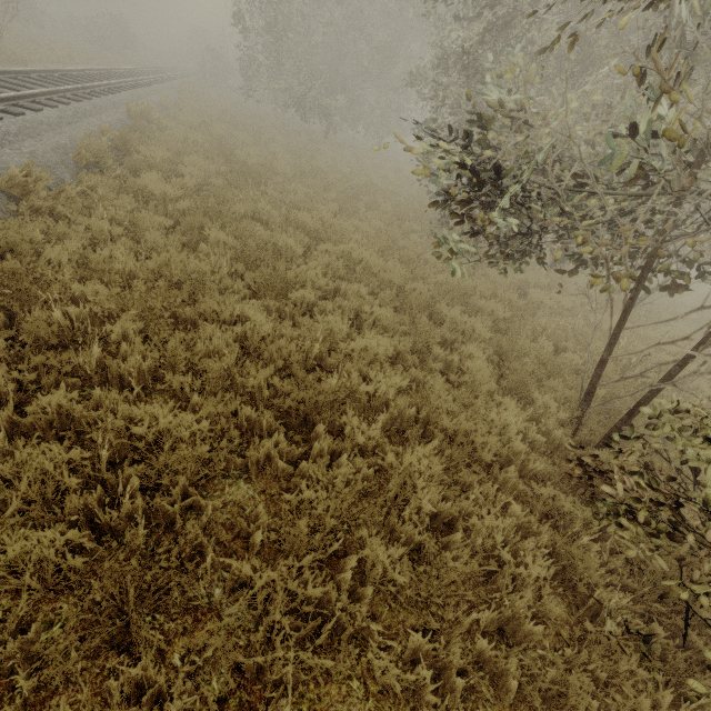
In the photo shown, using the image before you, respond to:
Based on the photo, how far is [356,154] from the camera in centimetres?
2186

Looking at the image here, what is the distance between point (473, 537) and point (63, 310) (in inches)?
182

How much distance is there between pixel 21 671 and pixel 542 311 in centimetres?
952

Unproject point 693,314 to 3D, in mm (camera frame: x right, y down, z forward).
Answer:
(11240, -1347, 11812)

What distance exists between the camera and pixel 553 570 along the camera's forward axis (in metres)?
2.96

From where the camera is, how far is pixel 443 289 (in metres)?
7.70

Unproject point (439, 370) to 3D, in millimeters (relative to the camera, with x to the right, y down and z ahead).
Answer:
(1336, 239, 5664)

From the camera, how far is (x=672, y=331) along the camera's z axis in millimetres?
9375

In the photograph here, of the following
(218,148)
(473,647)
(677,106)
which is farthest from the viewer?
(218,148)

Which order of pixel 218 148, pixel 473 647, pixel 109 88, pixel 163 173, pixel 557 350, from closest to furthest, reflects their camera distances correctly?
pixel 473 647 < pixel 557 350 < pixel 163 173 < pixel 218 148 < pixel 109 88

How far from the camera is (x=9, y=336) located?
3.60 meters

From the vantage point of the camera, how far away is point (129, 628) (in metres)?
2.16

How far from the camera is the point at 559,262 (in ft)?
37.6

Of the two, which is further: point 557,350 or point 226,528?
point 557,350

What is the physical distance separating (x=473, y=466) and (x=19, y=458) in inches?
149

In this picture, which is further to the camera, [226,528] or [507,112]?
[507,112]

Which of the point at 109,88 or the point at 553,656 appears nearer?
the point at 553,656

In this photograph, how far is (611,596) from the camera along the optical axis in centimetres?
294

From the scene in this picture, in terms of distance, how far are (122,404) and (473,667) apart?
3406 mm

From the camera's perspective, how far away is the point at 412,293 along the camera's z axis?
6.69 meters

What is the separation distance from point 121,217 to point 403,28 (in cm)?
2447

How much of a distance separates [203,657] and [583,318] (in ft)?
32.1

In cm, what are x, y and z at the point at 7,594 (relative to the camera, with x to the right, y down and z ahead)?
(-214, 147, 218)
